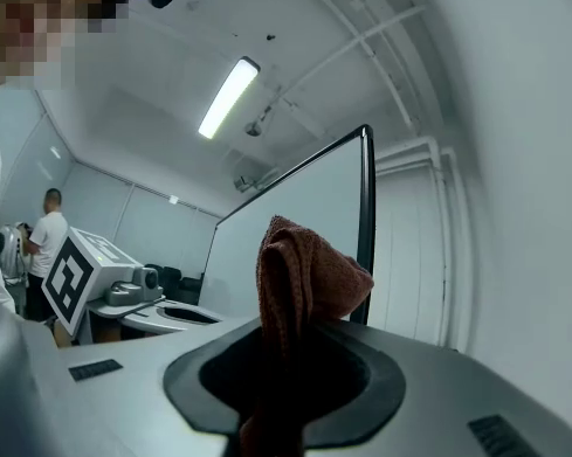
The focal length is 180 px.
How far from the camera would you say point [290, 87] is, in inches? 54.2 in
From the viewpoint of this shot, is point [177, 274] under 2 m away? no
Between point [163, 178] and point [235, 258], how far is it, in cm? 318.9 cm
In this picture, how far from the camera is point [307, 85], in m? 1.912 m
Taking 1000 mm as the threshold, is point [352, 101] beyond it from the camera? yes
